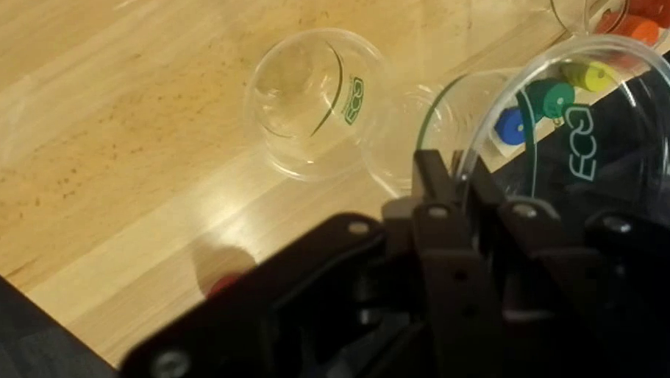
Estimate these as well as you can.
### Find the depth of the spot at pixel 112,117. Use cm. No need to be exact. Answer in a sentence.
The camera is separated from the spot at pixel 112,117 by 39 centimeters.

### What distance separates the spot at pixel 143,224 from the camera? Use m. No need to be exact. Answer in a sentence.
From the lens, the spot at pixel 143,224 is about 0.43 meters away.

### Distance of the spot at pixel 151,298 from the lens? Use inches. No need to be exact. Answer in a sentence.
The camera sees the spot at pixel 151,298 at a depth of 18 inches.

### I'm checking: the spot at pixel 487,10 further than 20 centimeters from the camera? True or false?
true

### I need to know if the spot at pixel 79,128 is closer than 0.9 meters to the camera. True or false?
true

